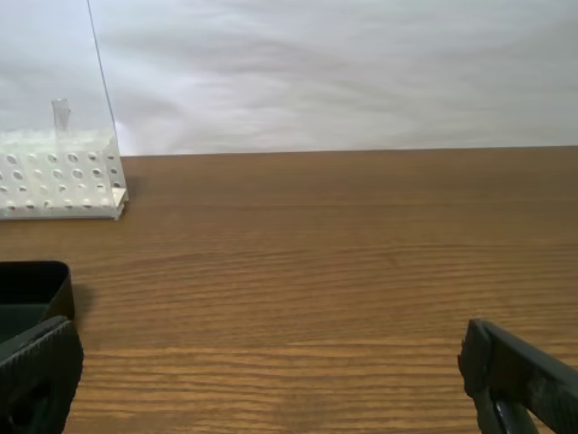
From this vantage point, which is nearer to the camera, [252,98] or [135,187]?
[135,187]

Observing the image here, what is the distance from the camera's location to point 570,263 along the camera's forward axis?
40.7cm

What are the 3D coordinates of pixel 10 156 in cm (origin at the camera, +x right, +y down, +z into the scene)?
(-30.6, -6.7, 41.6)

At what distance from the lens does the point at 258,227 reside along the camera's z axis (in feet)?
1.478

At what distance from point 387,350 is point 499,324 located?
102 millimetres

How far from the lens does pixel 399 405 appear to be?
0.268 metres

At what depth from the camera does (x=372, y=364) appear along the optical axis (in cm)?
29.6

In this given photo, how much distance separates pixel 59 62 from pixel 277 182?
1.159 ft

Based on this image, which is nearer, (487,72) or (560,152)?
(487,72)

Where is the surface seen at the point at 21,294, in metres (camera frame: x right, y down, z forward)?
(-0.236, 0.068, 0.332)

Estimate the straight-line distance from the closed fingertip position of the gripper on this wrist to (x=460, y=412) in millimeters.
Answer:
227

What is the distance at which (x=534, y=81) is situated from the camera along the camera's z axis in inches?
23.85

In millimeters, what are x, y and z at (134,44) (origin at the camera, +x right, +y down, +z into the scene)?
(-216, -241, 539)

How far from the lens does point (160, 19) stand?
0.525 metres

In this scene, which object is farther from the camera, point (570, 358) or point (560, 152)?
point (560, 152)

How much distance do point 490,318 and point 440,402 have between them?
0.104m

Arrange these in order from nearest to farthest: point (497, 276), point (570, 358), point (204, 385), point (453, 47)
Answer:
point (204, 385) < point (570, 358) < point (497, 276) < point (453, 47)

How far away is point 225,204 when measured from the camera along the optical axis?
0.492 metres

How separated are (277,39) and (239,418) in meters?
0.478

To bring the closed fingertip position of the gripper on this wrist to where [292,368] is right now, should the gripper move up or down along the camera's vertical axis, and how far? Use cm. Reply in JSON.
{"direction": "down", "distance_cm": 8.0}

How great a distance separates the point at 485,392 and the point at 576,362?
0.933ft

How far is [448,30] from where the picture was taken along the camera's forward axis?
0.557 meters

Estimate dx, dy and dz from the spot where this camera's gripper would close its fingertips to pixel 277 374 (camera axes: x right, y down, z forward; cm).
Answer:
(-0.4, 8.3, 18.7)

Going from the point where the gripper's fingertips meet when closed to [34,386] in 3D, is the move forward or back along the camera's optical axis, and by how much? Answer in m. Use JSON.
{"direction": "back", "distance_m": 0.021}

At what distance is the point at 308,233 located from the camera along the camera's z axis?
0.443m

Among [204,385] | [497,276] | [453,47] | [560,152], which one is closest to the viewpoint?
[204,385]

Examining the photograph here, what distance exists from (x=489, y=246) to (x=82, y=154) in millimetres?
451
